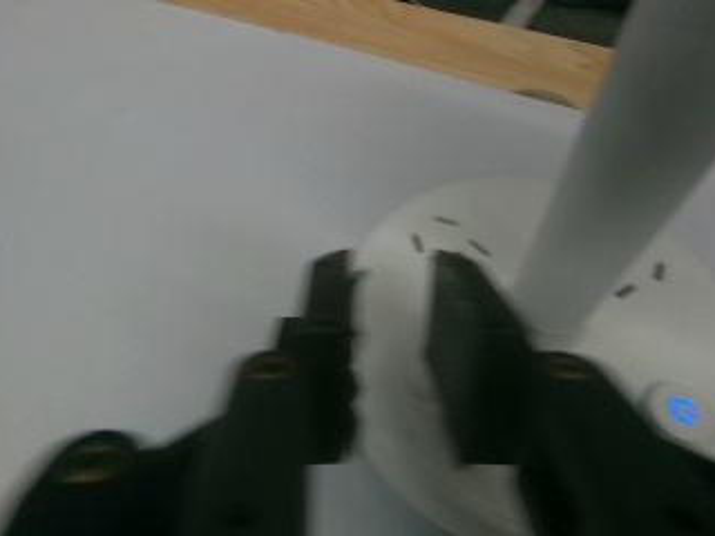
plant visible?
no
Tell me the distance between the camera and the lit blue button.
roughly 12.3 centimetres
